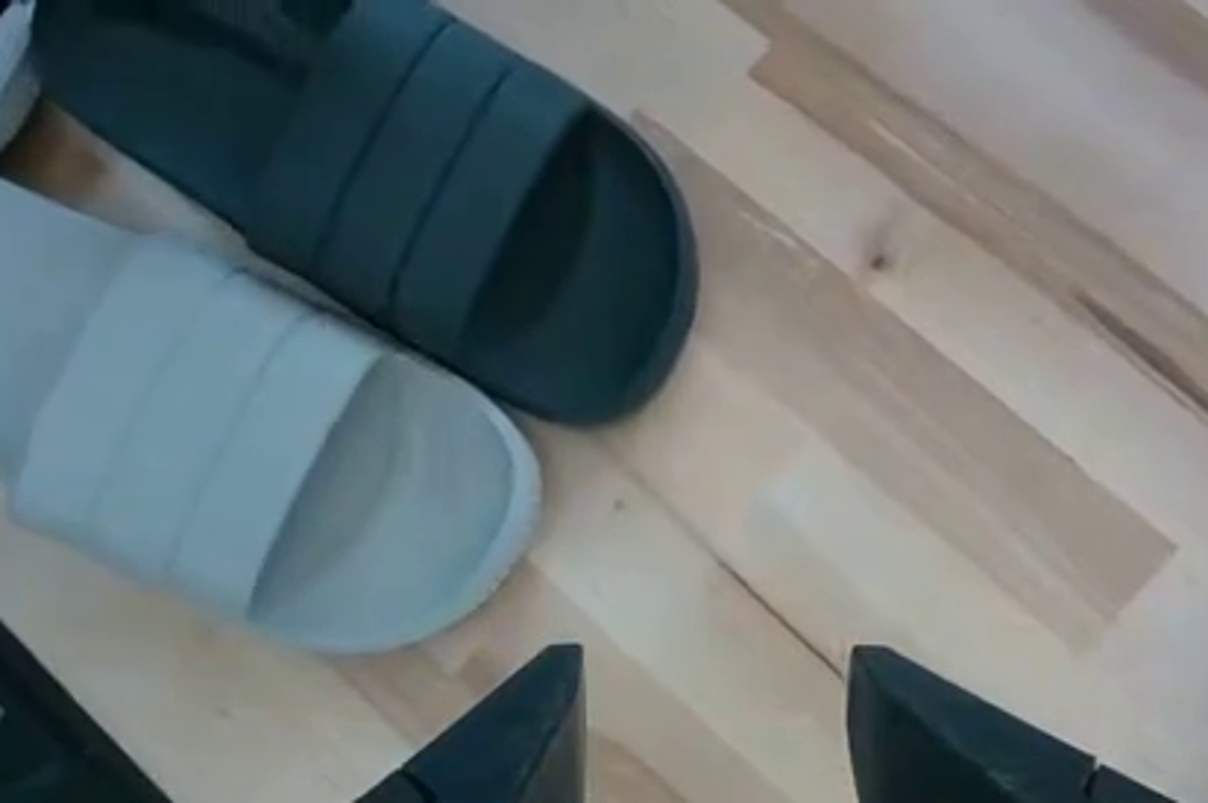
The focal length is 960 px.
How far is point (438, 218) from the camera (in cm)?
26.9
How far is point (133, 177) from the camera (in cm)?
33.0
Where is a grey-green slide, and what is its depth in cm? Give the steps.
Pixel: (274, 467)
Endpoints: (88, 548), (230, 265)
Apparent size = √((230 − 88)² + (548 − 265)²) = 317 px
Physical size ≈ 8.9 cm
Distance = focal length × physical size / apparent size = 960 × 8.9 / 317 = 27.0 cm
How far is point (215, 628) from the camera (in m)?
0.316
